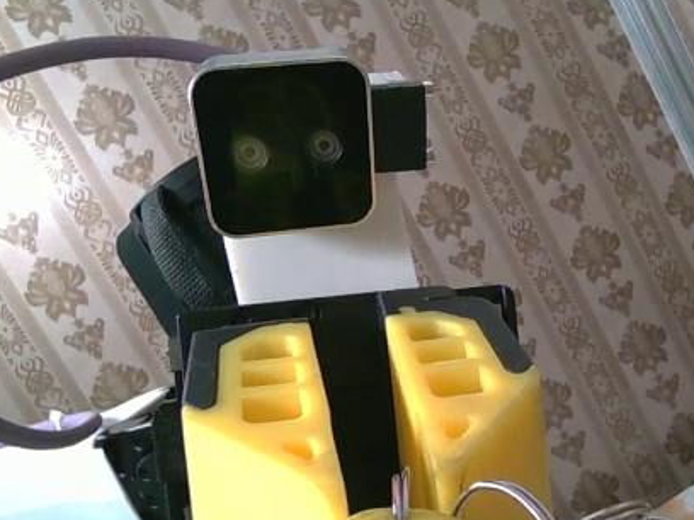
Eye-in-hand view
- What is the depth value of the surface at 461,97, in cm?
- 78.3 centimetres.
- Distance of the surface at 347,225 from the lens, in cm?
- 18.1 centimetres.
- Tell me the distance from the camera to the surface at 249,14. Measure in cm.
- 76.1 centimetres.
